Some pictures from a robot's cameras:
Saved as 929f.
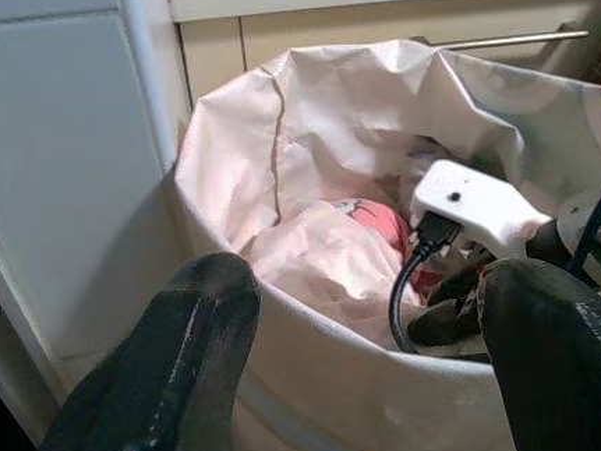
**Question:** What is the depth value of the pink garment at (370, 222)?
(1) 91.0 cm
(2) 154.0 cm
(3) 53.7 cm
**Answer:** (3)

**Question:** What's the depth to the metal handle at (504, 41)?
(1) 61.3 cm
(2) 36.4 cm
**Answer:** (1)

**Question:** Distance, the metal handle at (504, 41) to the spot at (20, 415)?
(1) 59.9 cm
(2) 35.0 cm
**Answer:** (1)

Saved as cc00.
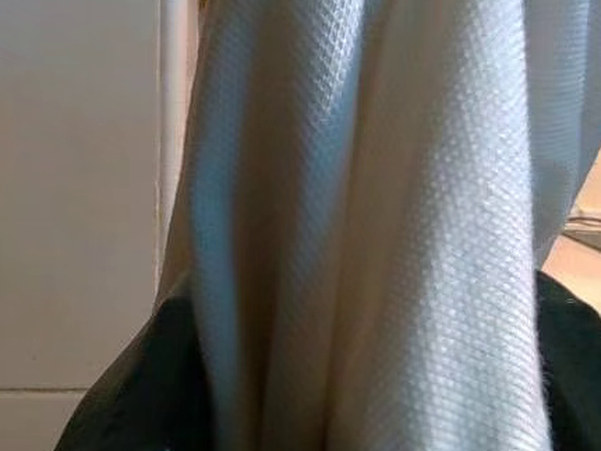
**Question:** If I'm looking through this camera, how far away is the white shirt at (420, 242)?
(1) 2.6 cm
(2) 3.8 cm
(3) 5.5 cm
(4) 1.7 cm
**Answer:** (3)

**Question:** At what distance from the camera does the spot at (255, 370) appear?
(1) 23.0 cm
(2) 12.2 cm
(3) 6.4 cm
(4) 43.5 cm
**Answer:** (3)

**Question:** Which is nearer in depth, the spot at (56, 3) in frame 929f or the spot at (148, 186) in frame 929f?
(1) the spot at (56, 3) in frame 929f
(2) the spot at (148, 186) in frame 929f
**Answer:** (1)

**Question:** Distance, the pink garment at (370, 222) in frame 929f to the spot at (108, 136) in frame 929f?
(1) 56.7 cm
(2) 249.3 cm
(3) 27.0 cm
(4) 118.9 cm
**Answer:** (3)

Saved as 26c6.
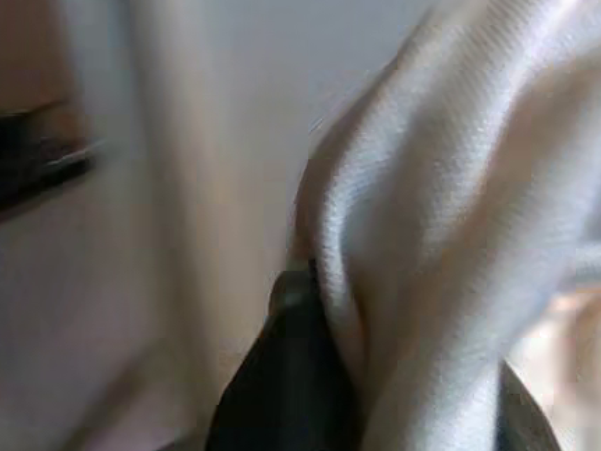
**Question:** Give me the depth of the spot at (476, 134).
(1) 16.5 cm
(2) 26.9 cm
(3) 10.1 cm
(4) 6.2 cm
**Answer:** (4)

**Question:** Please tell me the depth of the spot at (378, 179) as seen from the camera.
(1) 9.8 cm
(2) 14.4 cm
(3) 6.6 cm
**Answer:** (3)

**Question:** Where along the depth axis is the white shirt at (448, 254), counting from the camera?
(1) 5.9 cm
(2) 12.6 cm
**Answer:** (1)

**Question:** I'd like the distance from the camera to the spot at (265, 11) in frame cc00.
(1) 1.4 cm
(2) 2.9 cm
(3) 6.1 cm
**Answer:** (3)

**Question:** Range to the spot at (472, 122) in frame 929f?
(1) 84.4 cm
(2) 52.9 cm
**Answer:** (2)

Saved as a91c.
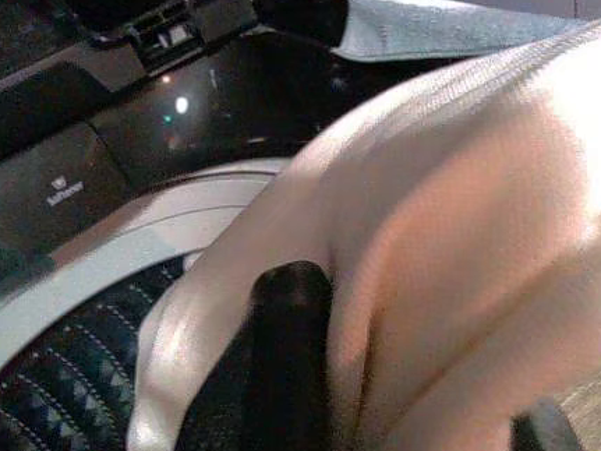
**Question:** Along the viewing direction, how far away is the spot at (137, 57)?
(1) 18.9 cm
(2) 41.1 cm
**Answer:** (2)

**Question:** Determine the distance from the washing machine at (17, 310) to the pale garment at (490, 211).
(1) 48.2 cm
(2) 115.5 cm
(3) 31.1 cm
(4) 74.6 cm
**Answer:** (1)

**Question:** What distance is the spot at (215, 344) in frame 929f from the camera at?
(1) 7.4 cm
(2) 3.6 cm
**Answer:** (1)

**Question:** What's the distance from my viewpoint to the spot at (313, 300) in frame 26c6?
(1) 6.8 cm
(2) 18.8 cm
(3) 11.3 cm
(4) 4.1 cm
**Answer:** (1)

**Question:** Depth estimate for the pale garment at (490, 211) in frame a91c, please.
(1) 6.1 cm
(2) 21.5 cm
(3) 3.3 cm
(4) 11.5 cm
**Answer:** (1)

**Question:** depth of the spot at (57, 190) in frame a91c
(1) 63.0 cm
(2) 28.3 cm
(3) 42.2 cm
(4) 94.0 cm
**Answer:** (3)

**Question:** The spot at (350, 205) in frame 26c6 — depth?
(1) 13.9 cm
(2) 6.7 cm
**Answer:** (2)

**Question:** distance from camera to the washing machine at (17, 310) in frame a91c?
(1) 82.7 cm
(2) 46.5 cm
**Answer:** (2)

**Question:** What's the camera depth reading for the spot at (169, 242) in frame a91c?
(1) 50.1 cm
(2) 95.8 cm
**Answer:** (1)

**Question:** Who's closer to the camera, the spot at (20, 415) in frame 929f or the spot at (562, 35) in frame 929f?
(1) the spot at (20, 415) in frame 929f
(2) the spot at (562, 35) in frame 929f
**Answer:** (1)

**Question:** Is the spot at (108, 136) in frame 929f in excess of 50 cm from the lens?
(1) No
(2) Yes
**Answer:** (1)

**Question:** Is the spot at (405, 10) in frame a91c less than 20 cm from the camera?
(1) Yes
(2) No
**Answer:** (2)

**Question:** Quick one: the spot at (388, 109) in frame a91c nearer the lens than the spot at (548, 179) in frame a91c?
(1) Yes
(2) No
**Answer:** (2)

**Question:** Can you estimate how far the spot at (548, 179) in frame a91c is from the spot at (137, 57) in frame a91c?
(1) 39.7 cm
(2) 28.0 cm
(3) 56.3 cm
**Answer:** (1)

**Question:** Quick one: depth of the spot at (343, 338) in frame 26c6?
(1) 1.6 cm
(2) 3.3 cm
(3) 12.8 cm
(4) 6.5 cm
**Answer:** (4)

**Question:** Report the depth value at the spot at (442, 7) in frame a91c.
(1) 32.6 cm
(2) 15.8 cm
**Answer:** (1)

